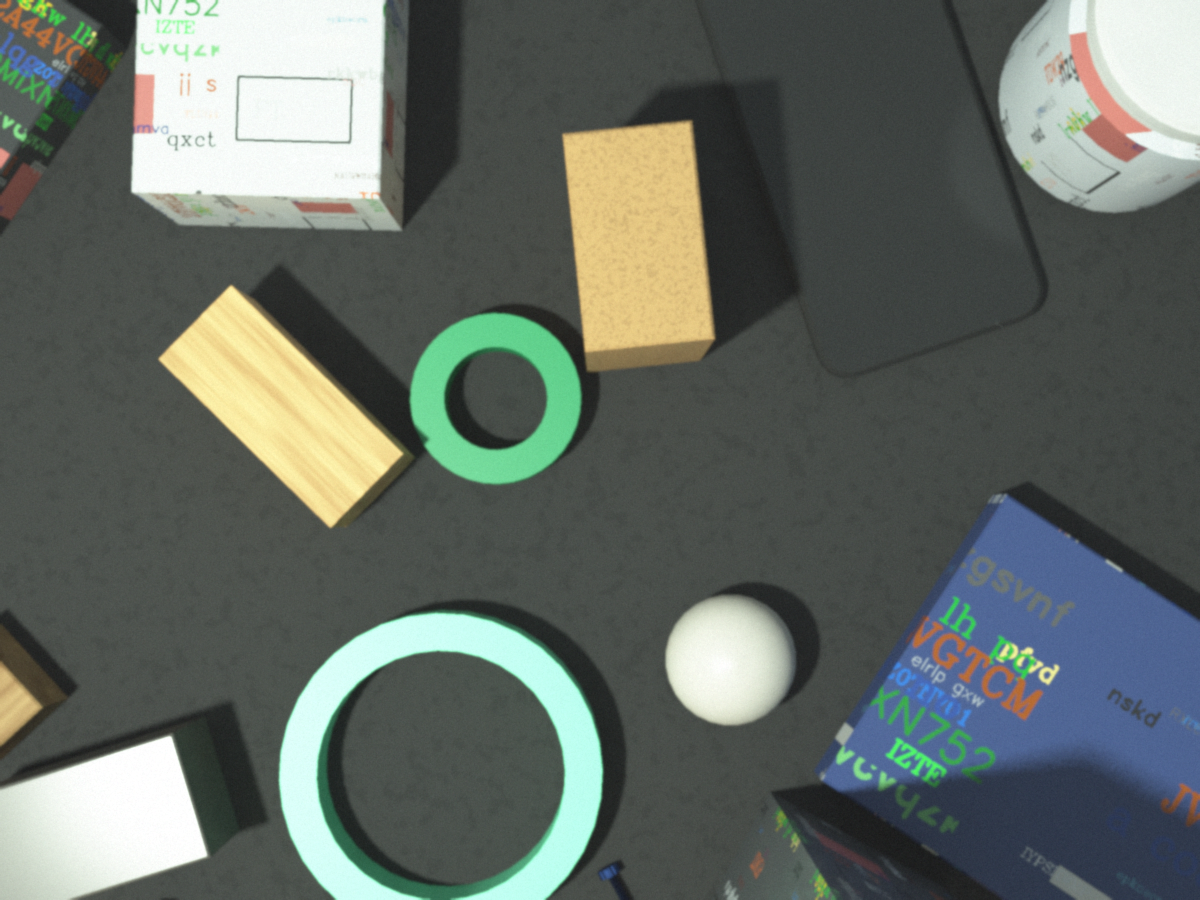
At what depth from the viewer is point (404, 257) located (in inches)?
26.47

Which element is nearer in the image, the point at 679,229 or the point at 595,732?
the point at 679,229

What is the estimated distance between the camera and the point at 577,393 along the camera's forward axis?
65.2 cm

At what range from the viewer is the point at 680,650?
0.637 m

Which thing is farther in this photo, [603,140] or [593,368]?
[593,368]

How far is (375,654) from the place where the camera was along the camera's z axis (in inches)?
25.38

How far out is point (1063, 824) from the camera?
0.643 m

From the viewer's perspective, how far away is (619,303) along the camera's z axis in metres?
0.584

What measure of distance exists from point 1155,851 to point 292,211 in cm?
32.5

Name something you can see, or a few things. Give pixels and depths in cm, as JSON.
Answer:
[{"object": "block", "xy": [287, 408], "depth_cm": 62.8}, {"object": "box", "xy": [639, 245], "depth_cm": 58.5}]

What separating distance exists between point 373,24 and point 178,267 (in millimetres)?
116

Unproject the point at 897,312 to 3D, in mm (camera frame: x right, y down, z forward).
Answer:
(93, -43, 664)

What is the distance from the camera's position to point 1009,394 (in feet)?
2.202

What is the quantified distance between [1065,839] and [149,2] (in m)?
0.368

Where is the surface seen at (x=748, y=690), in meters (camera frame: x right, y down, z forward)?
(0.044, 0.072, 0.631)

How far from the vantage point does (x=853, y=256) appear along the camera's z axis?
0.664 metres

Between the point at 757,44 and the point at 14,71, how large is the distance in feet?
0.750
